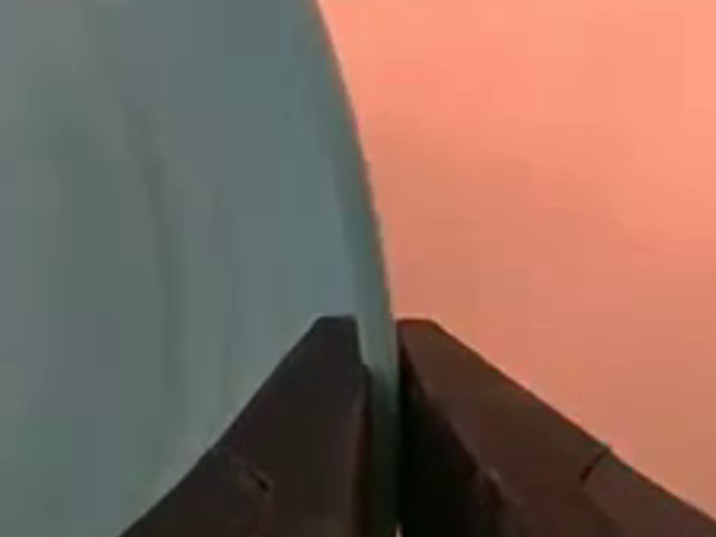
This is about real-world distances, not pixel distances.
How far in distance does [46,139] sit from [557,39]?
10.8 centimetres

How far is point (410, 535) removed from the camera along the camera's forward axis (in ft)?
0.307

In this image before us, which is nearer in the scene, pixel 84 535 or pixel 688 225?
pixel 84 535

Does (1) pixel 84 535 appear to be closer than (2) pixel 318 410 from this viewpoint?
No

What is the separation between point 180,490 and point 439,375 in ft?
0.096

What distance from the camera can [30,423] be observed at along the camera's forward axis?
0.142 m

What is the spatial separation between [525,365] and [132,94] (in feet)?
0.329

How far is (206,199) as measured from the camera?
0.425 feet

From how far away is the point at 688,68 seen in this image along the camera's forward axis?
0.197 m

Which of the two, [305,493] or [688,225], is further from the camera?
[688,225]

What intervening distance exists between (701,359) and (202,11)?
0.385 ft

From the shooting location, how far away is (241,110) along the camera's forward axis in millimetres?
125

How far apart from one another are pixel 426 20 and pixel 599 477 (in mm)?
144

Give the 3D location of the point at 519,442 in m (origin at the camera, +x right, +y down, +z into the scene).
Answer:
(0.012, 0.013, 0.078)

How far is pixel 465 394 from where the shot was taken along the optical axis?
8.7 centimetres

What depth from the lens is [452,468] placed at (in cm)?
8.0

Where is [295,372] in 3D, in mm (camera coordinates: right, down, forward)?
(-6, 9, 91)

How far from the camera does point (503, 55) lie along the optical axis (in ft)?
0.659

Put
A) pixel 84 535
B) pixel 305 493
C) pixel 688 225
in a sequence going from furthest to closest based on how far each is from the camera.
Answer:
pixel 688 225 → pixel 84 535 → pixel 305 493

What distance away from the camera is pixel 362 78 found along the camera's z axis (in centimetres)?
20.5

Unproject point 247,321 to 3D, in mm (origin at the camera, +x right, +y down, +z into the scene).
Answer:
(-14, 7, 131)

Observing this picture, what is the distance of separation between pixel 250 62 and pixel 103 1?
0.81 inches

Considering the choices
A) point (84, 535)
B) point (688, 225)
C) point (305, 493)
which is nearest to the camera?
point (305, 493)
